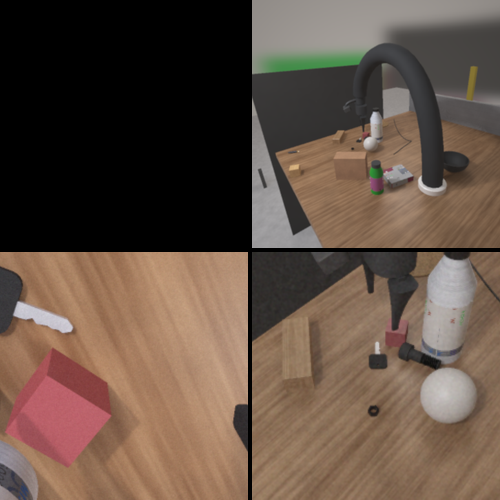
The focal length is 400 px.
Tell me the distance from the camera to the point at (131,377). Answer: Maybe 17.4 cm.
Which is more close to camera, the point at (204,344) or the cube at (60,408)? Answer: The cube at (60,408) is closer to the camera.
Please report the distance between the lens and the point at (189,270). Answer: 15.8 cm, roughly.
